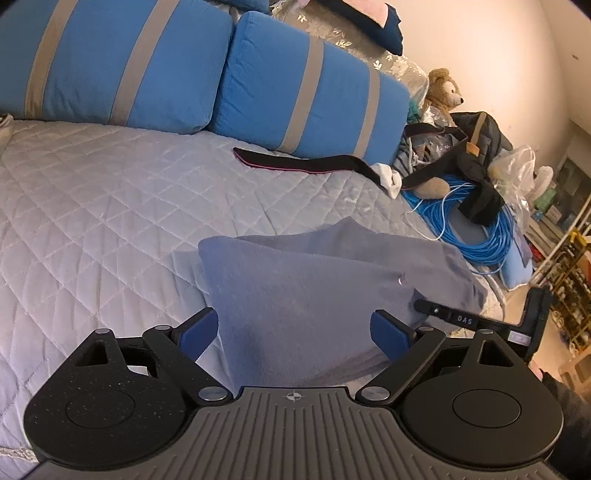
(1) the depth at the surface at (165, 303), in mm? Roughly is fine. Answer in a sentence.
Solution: I'd say 220 millimeters.
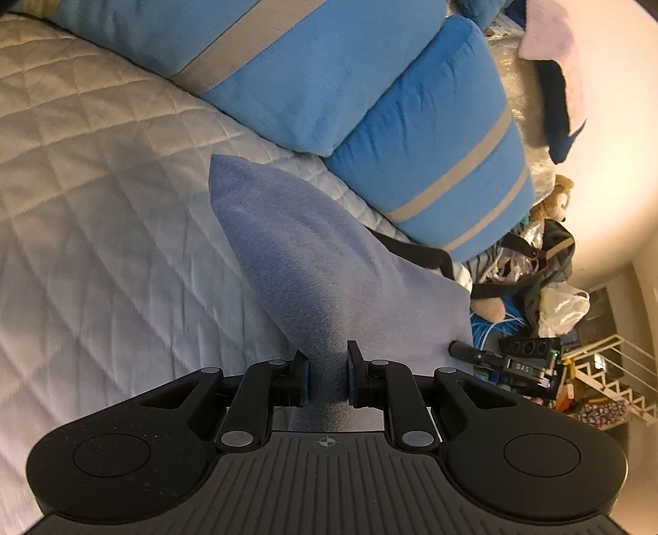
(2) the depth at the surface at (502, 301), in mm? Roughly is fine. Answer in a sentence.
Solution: I'd say 851 millimeters.
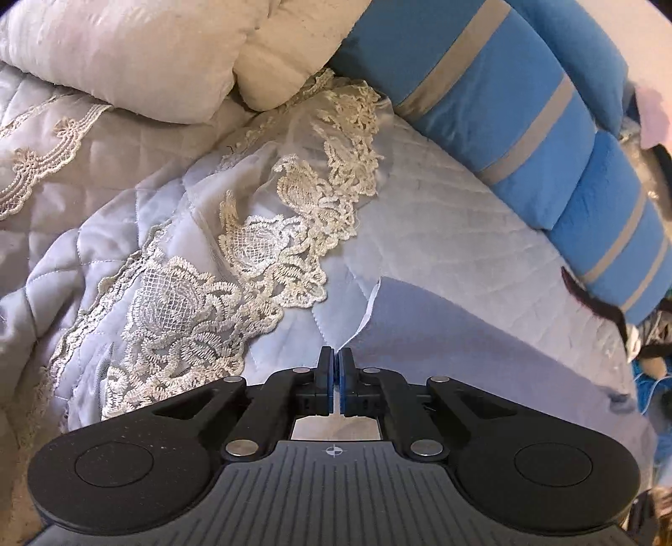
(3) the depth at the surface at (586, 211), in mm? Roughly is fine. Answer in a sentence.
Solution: I'd say 520 millimeters.
